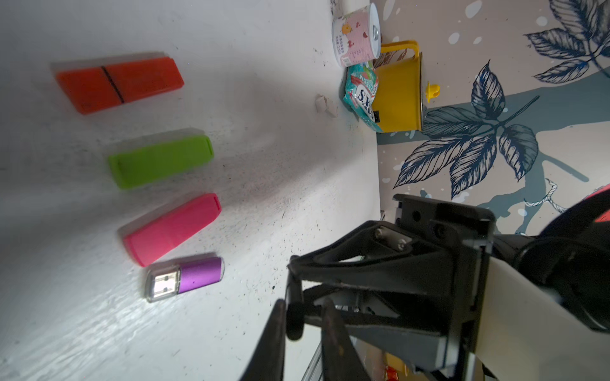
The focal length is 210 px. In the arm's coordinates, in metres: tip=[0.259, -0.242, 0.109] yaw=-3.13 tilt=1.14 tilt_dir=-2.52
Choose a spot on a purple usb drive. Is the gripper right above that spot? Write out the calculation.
Purple usb drive: at (198, 275)
Where the gripper would land: (187, 276)
Gap right in the picture ≈ 0.007 m
Gap up in the picture ≈ -0.001 m
Picture right, in the arm's axes = (cos(yaw), sin(yaw)) = (cos(-3.13), sin(-3.13)) = (-1.000, -0.012)
Picture up, in the arm's axes = (-sin(yaw), cos(yaw)) = (0.012, -1.000)
Move = gap right · picture right + gap up · picture up = 0.007 · (-1.000, -0.012) + (-0.001) · (0.012, -1.000) = (-0.007, 0.001) m
Goal = tip + move = (0.259, -0.242) + (-0.007, 0.001) = (0.252, -0.241) m
Distance to move = √((-0.007)² + 0.001²) = 0.007 m
Lined up (within 0.02 m)? 0.007 < 0.02, so yes
